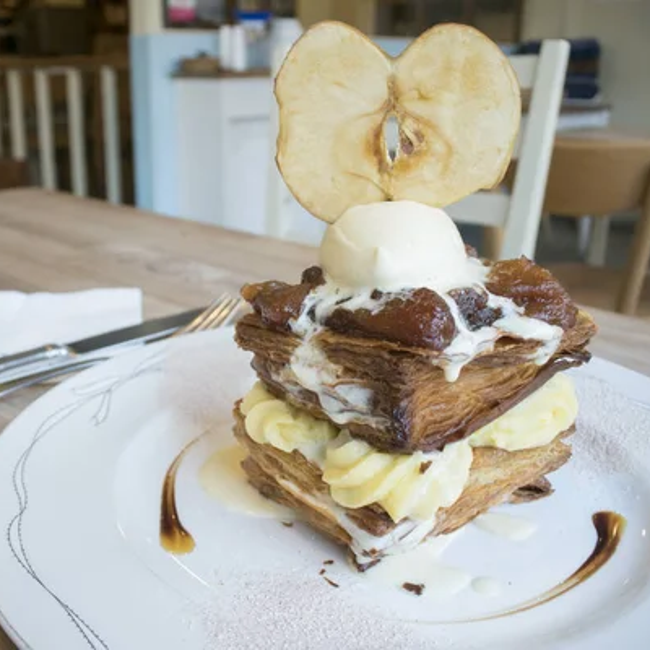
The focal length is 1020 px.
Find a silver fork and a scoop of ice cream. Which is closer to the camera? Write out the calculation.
Silver fork: pixel (12, 385), depth ~ 42.8 cm
Scoop of ice cream: pixel (397, 249), depth ~ 33.3 cm
Depths: 33.3 < 42.8
Closer: scoop of ice cream
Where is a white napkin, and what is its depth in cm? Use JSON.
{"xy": [21, 324], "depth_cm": 51.2}
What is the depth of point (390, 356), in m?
0.318
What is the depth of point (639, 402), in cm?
38.6
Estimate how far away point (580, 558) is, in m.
0.323
